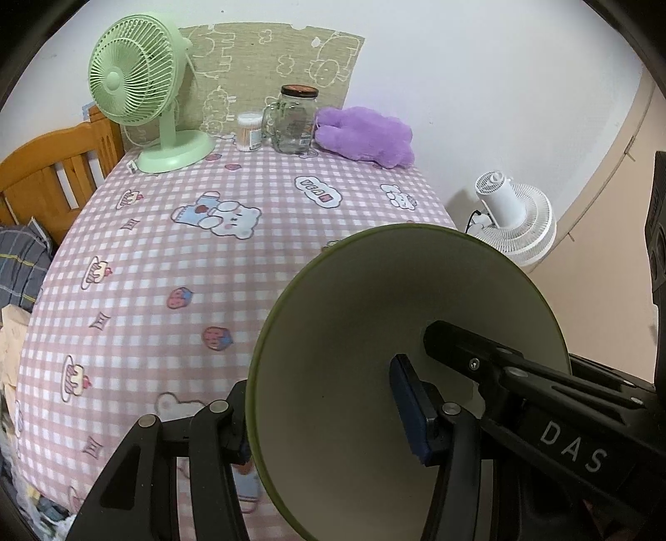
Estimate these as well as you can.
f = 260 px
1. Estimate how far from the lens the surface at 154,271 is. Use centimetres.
25.0 cm.
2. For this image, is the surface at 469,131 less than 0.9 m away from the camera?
Yes.
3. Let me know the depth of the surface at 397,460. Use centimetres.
10.1 cm.
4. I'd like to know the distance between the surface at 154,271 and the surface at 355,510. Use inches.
12.0 in.
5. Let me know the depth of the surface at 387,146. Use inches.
18.7 in.
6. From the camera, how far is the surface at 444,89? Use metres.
0.436 m.
